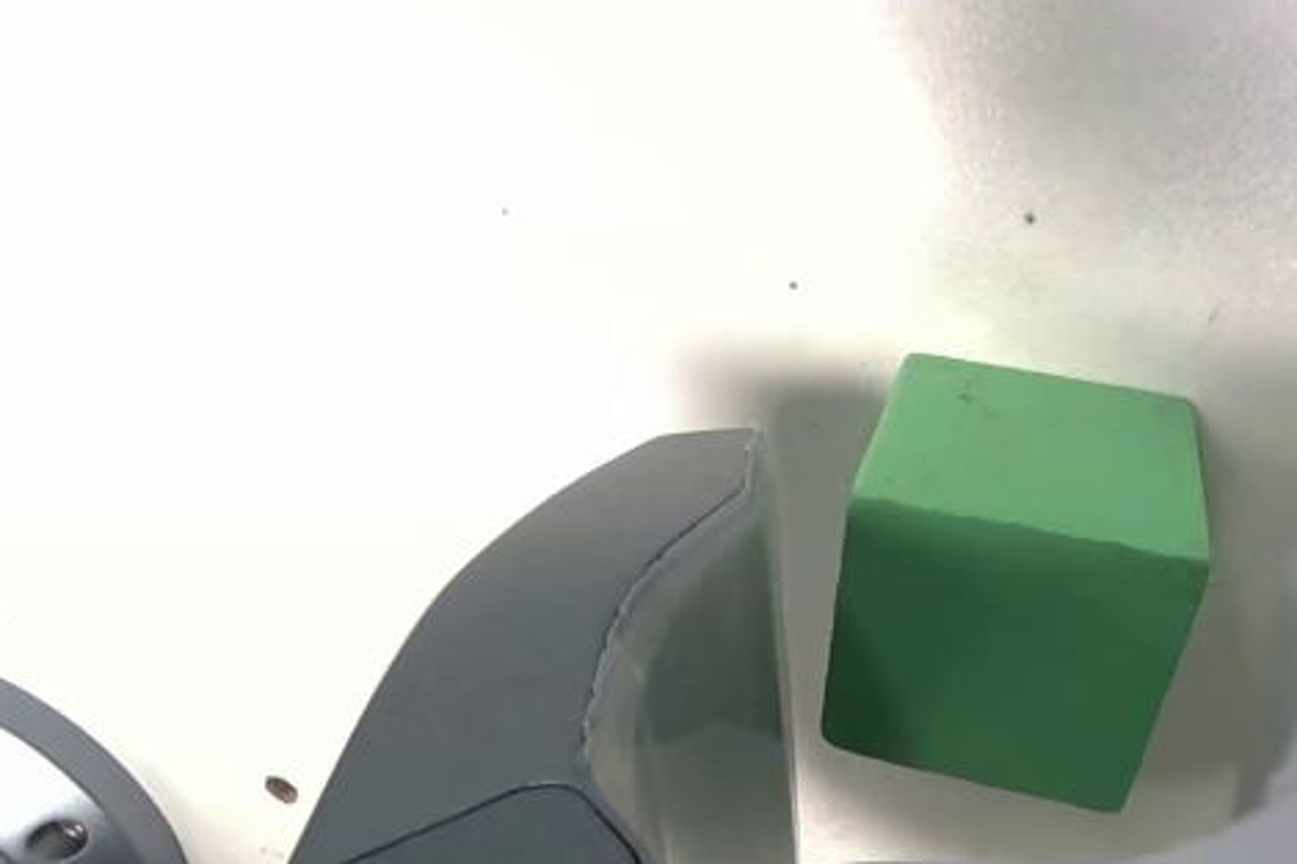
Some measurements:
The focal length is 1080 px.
A gripper closing on the green block needs an opening of about 4 cm.
The image puts the green block at a depth of 12 cm.
The length of the green block is about 5 cm.
